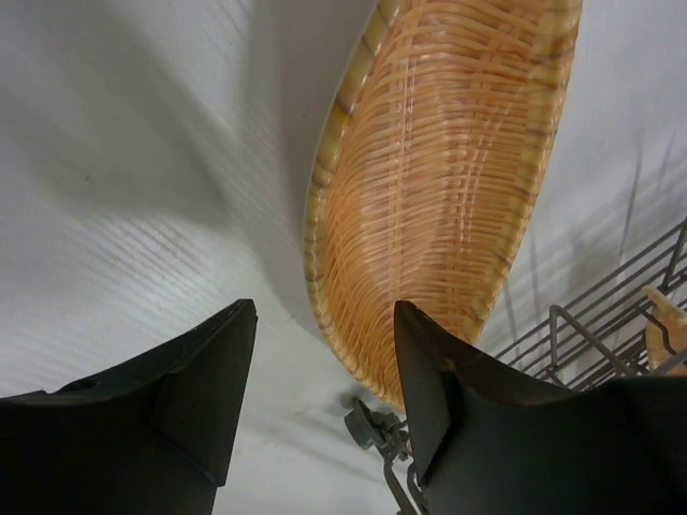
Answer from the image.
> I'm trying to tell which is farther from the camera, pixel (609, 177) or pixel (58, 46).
Pixel (609, 177)
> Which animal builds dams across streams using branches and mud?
The beaver builds dams across streams.
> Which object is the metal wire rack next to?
The wire rack is next to the woven basket.
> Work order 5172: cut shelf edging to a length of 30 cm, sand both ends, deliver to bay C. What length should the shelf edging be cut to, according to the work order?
The shelf edging should be cut to 30 cm.
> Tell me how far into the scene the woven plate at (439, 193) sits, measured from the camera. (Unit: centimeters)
~18.4cm
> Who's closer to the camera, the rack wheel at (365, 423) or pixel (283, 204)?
Pixel (283, 204)
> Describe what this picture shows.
A long, woven, orange-tan basket lies on a pale surface beside a metal wire rack, with two black gripper fingers reaching in from the bottom.
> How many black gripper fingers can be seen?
There are two black gripper fingers.
